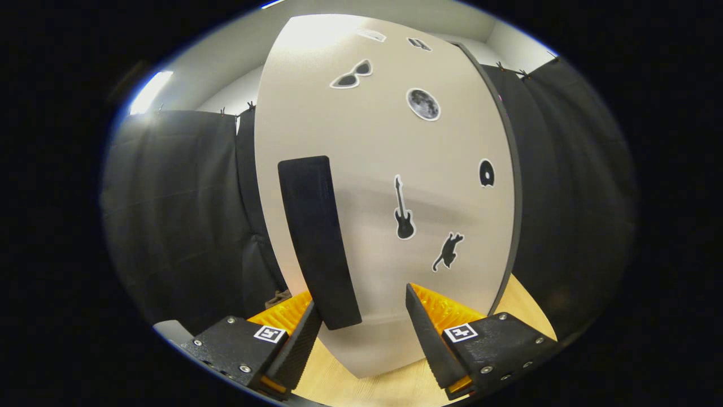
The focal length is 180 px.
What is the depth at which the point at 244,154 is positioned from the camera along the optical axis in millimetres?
875

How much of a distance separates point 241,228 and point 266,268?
0.993ft

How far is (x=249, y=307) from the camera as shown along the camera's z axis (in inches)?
31.30

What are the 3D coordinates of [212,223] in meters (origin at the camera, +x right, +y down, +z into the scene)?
(-0.827, 0.078, 0.740)

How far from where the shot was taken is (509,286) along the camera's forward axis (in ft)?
1.809

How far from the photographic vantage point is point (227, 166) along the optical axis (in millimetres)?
838

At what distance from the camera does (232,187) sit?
0.857 m

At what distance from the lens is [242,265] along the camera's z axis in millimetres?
835

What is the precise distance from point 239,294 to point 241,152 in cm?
95.8

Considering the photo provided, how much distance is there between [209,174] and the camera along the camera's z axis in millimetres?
736

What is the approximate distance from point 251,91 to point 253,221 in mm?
1066

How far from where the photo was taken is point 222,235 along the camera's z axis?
78.0cm

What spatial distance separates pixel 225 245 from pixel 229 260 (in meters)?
0.100

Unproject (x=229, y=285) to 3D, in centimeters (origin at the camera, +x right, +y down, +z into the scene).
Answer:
(-77.4, 48.0, 74.6)

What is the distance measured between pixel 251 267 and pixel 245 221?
30.3 cm

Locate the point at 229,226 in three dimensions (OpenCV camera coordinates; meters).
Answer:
(-0.760, 0.099, 0.817)

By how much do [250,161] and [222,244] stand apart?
55.5cm

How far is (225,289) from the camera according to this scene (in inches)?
28.18
